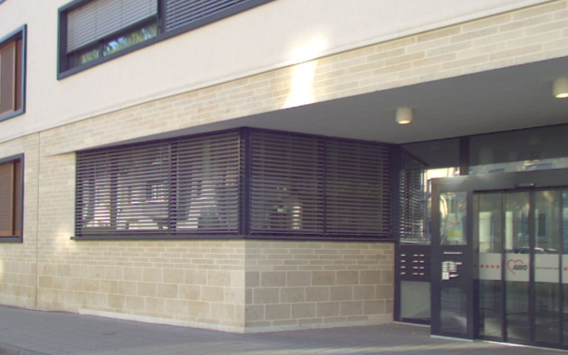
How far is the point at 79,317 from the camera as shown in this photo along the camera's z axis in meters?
12.1

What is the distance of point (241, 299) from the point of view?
9.94 metres

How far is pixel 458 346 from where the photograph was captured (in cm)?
1159

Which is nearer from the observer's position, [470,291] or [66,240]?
[470,291]

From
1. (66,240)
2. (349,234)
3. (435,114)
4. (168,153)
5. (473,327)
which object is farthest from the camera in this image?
(66,240)

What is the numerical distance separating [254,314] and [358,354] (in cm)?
188

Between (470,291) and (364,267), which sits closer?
(470,291)

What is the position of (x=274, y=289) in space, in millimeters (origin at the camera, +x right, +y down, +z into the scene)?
(-173, 1823, 10348)

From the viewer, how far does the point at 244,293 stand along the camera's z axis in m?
9.97

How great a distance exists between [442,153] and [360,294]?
2.78 metres

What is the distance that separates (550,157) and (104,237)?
27.2ft

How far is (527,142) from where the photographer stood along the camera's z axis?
10323 millimetres

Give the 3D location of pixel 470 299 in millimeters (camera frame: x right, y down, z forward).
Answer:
(2797, 1824, 9777)

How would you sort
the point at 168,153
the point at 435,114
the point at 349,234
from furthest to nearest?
the point at 349,234 > the point at 168,153 > the point at 435,114

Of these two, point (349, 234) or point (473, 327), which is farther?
point (349, 234)

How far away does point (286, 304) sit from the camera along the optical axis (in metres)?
10.4

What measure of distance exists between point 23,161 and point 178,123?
18.1ft

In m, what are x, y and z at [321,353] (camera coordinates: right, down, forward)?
(0.61, 2.85, 10.30)

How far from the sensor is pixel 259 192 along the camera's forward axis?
412 inches

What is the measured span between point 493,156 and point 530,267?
2.02 meters

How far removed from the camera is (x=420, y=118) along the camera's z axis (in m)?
8.31

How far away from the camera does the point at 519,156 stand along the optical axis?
11.7 meters

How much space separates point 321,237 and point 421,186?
446 cm
